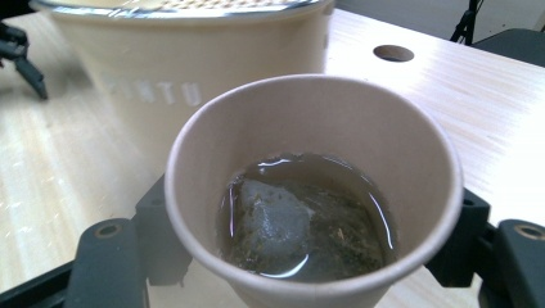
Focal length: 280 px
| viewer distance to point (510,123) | 247 mm |
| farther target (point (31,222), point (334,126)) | point (31,222) |
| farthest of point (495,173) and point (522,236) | point (495,173) |
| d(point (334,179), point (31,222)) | 208 mm |
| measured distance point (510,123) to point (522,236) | 247 mm |
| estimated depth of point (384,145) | 92 mm |
